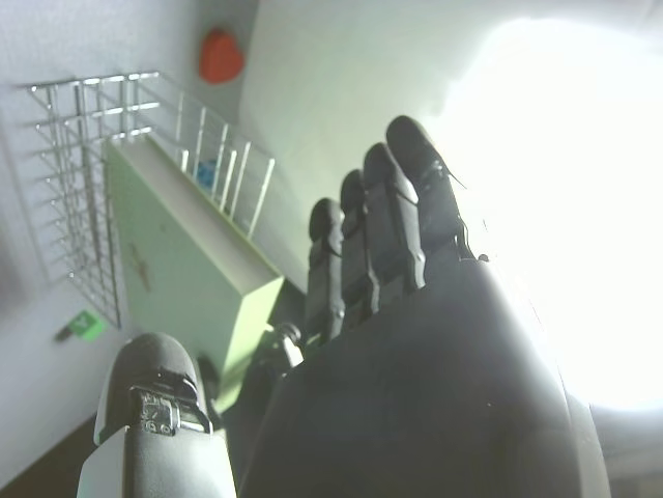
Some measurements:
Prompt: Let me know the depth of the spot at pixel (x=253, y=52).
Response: 0.393 m

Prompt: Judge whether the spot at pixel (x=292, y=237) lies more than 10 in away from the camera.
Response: yep

